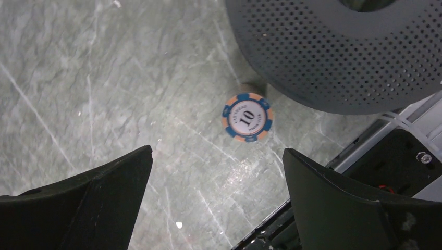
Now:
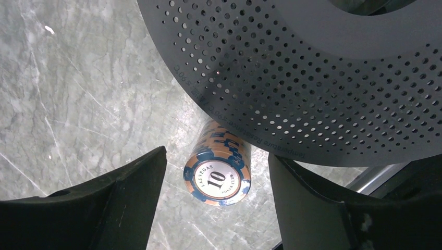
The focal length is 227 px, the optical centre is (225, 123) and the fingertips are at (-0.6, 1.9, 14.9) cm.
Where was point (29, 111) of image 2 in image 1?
[74, 69]
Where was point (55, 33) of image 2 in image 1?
[121, 6]
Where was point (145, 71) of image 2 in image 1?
[188, 46]
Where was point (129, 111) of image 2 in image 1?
[165, 78]
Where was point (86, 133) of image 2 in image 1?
[122, 93]
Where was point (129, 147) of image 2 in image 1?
[157, 110]
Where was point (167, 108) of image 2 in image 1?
[199, 78]
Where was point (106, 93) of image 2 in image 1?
[150, 60]
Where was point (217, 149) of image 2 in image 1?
[252, 92]
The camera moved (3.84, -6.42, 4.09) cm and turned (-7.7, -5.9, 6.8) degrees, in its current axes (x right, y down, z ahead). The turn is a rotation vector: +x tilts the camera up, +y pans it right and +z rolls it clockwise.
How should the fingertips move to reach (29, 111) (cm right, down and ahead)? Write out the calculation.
Same point in image 1: (74, 69)
Lens distortion: small
With the camera's turn undone = (74, 69) rotated by (7.7, 5.9, -6.8) degrees = (94, 57)
Disparity in x = 94 - 29 = 65 px
Pixels from centre = 94 - 225 = -131 px
Depth = (focal length × move right - pixels from centre × move ahead) / disparity = (227 × 3.84 - (-131) × 4.09) / 65 = (871.68 - (-535.79)) / 65 = 1407.47 / 65 = 21.7 cm
Right of the camera ≈ -19.0 cm
Down from the camera ≈ -1.2 cm
Offset = (right, down, depth) - fingertips = (-19.0, -1.2, 21.7) - (-0.6, 1.9, 14.9) = (-18.4, -3.1, 6.8) cm
Would the fingertips close on that exact spot? no
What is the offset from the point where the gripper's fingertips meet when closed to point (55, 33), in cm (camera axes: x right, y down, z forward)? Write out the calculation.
Same point in image 1: (121, 6)
Lens distortion: small
With the camera's turn undone = (121, 6) rotated by (7.7, 5.9, -6.8) degrees = (126, -16)
Disparity in x = 126 - 55 = 71 px
Pixels from centre = 126 - 225 = -99 px
Depth = (focal length × move right - pixels from centre × move ahead) / disparity = (227 × 3.84 - (-99) × 4.09) / 71 = (871.68 - (-404.91)) / 71 = 1276.59 / 71 = 18.0 cm
Right of the camera ≈ -13.6 cm
Down from the camera ≈ -7.3 cm
Offset = (right, down, depth) - fingertips = (-13.6, -7.3, 18.0) - (-0.6, 1.9, 14.9) = (-13.0, -9.2, 3.1) cm
Would the fingertips close on that exact spot? no
